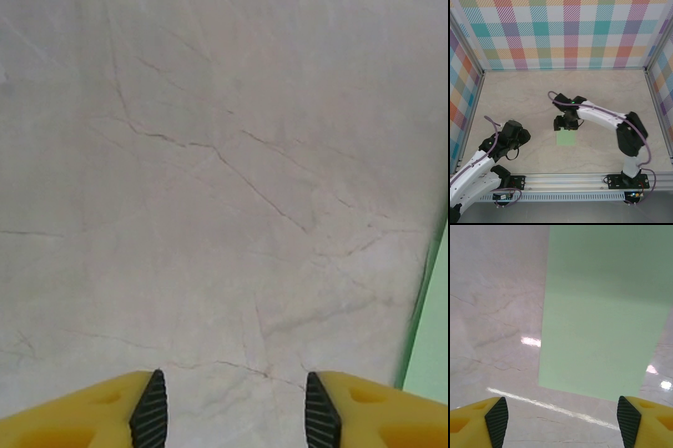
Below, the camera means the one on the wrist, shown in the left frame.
Prompt: point (127,387) or point (140,158) nearer to camera
Response: point (127,387)

Prompt: Point (441,294) — depth? [millimeters] Leave out the unit.
Response: 266

Prompt: Give the depth of point (202,374) relative to the camera. [millimeters] Leave out the unit.
Response: 206

